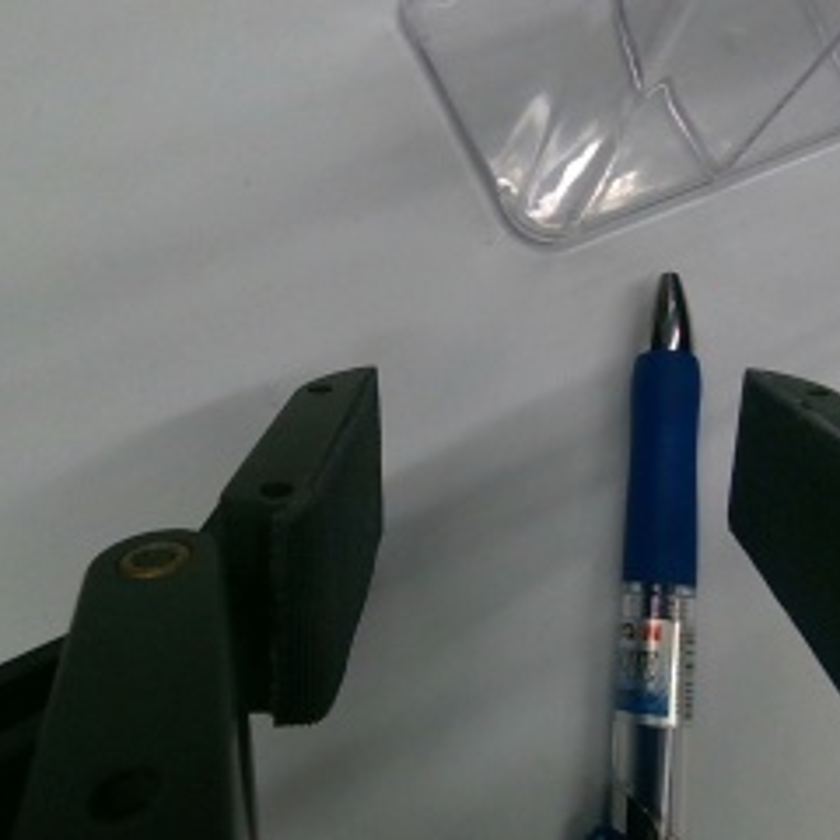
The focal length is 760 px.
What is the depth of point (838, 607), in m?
0.08
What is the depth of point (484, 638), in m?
0.12
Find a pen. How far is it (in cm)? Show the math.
Pixel: (659, 561)
Opposite edges: (626, 555), (696, 561)
Apparent size = √((696 − 626)² + (561 − 555)²) = 70 px
Physical size ≈ 1.1 cm
Depth = focal length × physical size / apparent size = 760 × 1.1 / 70 = 11.9 cm
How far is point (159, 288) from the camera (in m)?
0.12
